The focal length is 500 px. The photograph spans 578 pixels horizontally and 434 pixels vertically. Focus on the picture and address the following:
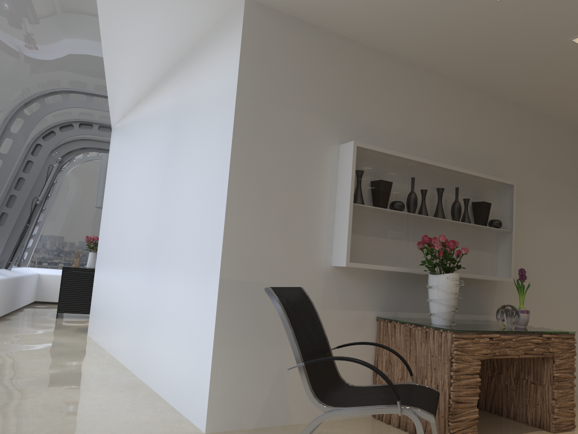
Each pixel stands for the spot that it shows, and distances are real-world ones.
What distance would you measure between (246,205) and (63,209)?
8840 millimetres

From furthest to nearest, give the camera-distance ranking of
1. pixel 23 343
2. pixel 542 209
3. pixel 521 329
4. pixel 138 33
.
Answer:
pixel 23 343
pixel 542 209
pixel 138 33
pixel 521 329

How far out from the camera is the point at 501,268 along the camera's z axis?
4.47 m

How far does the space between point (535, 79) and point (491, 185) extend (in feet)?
3.28

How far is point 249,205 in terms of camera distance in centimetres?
339

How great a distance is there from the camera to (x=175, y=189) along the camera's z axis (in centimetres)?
426

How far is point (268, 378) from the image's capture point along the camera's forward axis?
11.1ft

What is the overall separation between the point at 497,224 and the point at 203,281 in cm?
267

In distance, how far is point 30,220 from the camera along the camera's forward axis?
897cm

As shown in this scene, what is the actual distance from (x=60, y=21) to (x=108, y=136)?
363 centimetres

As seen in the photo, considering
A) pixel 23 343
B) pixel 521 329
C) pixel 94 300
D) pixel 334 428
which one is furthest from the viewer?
pixel 94 300

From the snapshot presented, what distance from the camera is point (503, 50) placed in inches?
155

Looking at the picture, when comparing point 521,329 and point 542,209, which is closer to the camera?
point 521,329

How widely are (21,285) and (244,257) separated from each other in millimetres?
7087

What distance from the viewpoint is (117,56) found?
4.64 m

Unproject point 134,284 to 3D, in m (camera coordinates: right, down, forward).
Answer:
(-1.55, 0.68, 5.02)

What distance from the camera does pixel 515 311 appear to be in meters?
3.80

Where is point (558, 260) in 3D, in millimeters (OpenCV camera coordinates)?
(2810, 456, 5219)

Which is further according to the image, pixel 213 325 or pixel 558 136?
pixel 558 136

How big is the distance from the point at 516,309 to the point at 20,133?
6105 mm

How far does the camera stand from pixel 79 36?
16.6 ft

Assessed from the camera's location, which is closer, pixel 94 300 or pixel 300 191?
pixel 300 191

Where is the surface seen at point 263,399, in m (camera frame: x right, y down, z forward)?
(-0.17, 1.22, 3.37)
